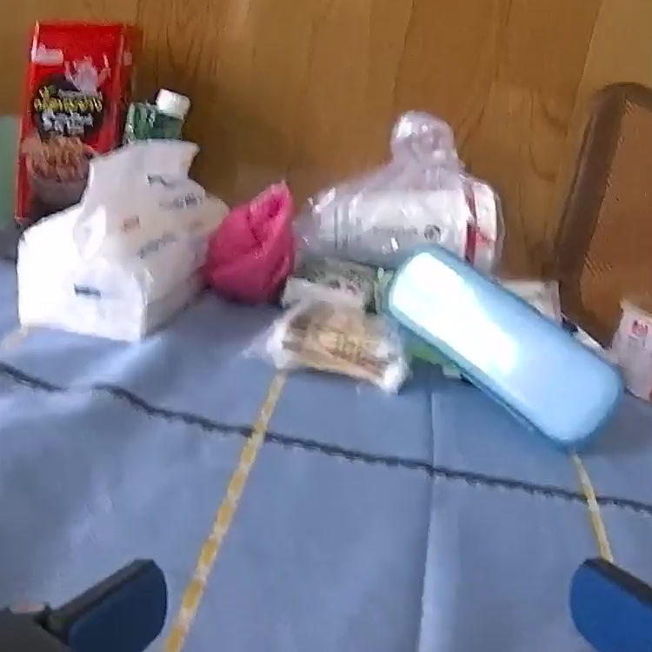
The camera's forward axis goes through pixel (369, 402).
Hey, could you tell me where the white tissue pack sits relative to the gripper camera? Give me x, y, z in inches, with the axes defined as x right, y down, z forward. (-5.4, -3.0, 12.2)
